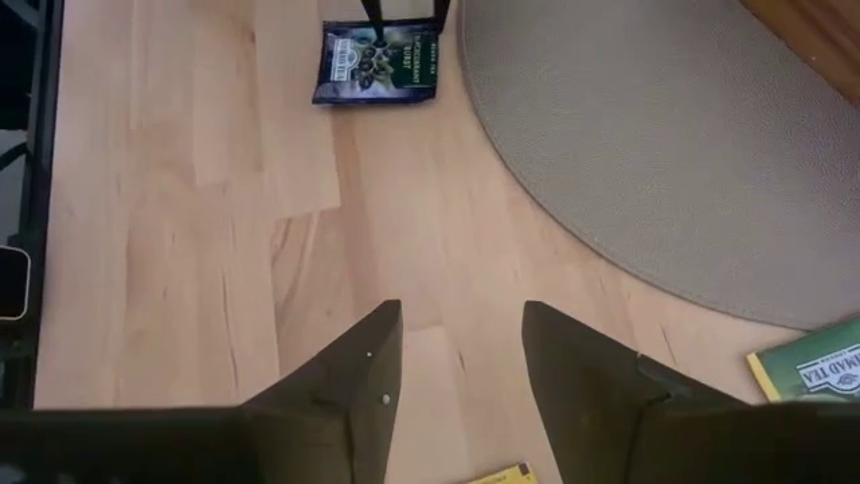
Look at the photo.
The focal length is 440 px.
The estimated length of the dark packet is 0.08 metres.
